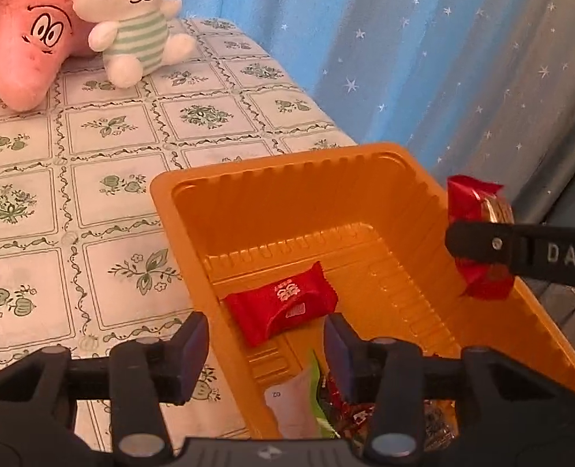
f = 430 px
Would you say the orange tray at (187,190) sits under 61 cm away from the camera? yes
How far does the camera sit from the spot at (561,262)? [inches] 4.7 in
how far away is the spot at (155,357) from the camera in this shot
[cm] 9.7 cm
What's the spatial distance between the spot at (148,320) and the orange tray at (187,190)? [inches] 3.5 in
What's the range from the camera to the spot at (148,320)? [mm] 269 mm
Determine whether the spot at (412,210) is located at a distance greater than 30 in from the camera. no
